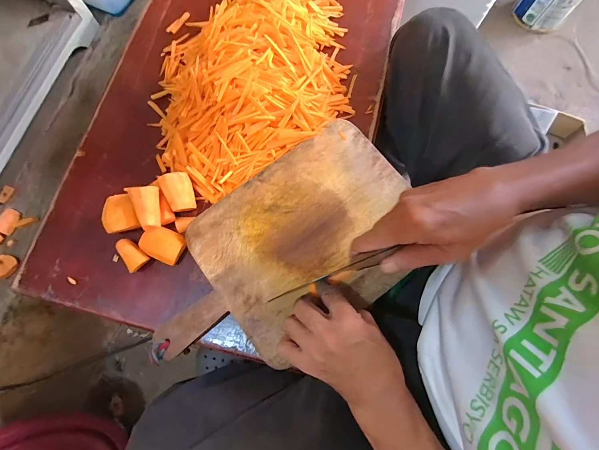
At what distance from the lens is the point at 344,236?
1.334 feet

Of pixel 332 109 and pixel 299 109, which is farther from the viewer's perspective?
pixel 332 109

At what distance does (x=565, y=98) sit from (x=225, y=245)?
1220mm

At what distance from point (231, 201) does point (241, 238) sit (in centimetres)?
5.4

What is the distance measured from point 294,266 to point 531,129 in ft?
1.217

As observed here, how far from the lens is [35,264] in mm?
431

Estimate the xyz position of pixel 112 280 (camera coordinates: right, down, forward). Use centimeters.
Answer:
(-26.8, 7.9, 43.5)

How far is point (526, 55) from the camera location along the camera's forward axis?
103.1 centimetres

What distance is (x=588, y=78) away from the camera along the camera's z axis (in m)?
1.021

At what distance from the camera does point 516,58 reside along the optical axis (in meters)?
1.028

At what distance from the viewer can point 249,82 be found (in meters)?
0.399

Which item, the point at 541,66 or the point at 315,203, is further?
the point at 541,66

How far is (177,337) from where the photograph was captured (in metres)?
0.397

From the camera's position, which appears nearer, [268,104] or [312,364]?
[312,364]

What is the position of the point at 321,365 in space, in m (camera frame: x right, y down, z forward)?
(0.022, 0.141, 0.304)

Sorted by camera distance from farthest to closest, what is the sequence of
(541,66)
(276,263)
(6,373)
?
(541,66), (6,373), (276,263)

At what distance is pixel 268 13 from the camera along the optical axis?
0.437 m

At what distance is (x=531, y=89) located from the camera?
100.2cm

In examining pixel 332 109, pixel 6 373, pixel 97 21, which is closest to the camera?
pixel 332 109

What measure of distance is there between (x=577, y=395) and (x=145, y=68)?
65.0cm

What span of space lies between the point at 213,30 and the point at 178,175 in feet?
0.692

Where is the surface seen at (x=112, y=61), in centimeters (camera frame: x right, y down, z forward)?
(-41.2, -35.9, 66.7)

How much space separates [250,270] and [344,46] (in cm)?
40.8
